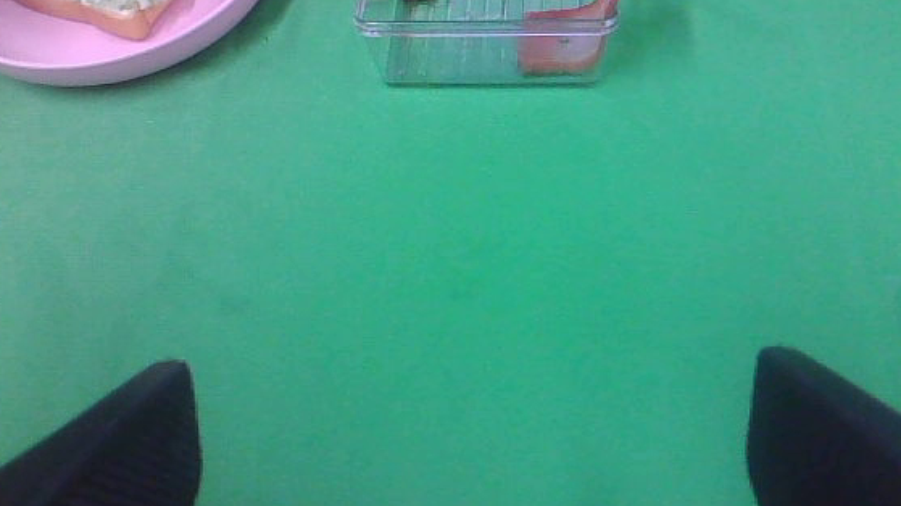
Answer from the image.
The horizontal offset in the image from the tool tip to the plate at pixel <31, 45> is 24 centimeters to the left.
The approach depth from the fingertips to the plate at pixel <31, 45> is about 37 centimeters.
